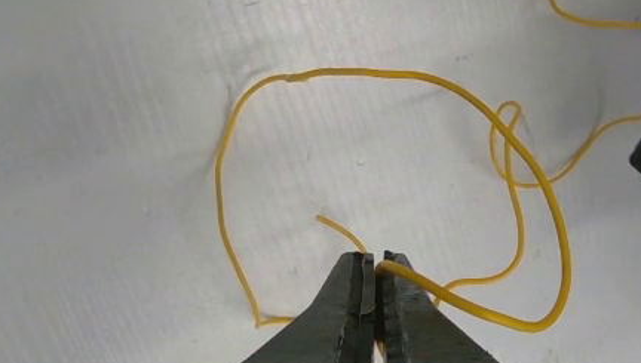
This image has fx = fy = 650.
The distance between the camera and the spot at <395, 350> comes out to 84mm.
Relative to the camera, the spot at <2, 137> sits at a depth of 219mm.
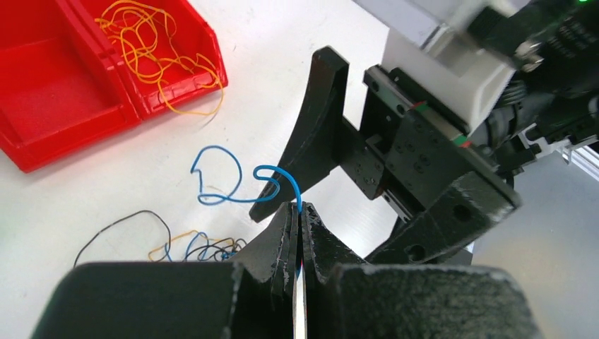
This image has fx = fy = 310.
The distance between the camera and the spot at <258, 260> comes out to 77mm.
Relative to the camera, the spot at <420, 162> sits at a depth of 153mm.
